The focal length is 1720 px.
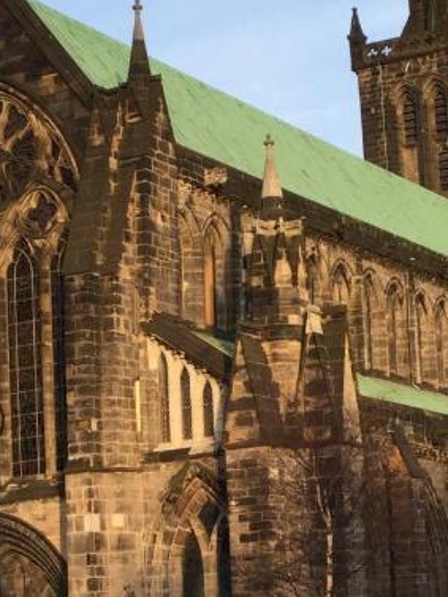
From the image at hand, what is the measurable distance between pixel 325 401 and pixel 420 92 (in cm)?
3145

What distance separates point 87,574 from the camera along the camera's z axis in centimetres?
3714

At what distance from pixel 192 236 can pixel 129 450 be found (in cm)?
627

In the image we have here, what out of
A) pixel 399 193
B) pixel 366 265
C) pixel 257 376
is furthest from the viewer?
pixel 399 193

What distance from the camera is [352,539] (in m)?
36.8

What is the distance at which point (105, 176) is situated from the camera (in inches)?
1555

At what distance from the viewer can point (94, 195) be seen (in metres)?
39.3

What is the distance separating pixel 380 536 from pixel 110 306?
26.4ft

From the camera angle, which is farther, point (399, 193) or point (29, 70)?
point (399, 193)

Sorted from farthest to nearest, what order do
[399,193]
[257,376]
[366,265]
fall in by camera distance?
[399,193] > [366,265] > [257,376]

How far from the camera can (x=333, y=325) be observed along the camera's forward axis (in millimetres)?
38327

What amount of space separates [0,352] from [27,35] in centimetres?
775

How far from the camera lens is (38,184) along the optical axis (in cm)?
4152

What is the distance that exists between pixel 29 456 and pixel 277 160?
13.6 meters

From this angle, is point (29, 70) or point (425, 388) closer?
point (29, 70)

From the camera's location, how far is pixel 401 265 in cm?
5133

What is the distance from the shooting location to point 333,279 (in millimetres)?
47837

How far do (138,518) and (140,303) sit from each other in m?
4.87

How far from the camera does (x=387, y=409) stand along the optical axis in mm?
41860

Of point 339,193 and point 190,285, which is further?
point 339,193

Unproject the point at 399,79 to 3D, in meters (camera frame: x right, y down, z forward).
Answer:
(6.86, -8.53, 67.07)

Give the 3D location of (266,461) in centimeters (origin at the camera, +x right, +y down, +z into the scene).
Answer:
(90, 342, 3597)

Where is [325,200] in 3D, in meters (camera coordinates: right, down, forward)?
(2.99, -2.90, 50.77)
